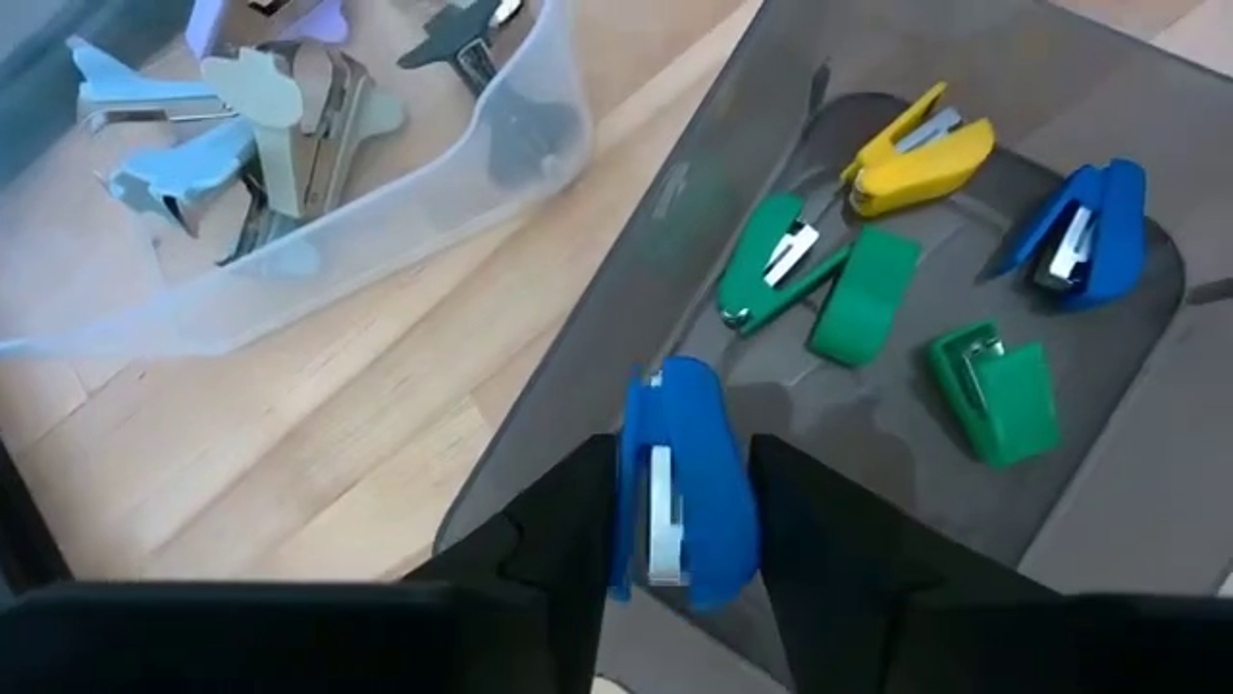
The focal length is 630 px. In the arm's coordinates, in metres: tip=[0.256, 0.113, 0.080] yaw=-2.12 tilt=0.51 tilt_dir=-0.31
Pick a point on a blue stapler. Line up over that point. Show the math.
Blue stapler: pixel (679, 480)
Going straight down, the gripper lands at: (679, 462)
Error right in the image ≈ 0.001 m
Error up in the image ≈ -0.002 m
Image right, in the arm's axes = (cos(yaw), sin(yaw)) = (cos(-2.12), sin(-2.12)) = (-0.522, -0.853)
Image up, in the arm's axes = (-sin(yaw), cos(yaw)) = (0.853, -0.522)
Move = error right × image right + error up × image up = 0.001 × (-0.522, -0.853) + (-0.002) × (0.853, -0.522) = (-0.002, 0.000) m
Target = tip + move = (0.256, 0.113) + (-0.002, 0.000) = (0.254, 0.113) m
Distance to move = √((-0.002)² + 0.000²) = 0.002 m
Lined up already (within 0.02 m)? 0.002 < 0.02, so yes
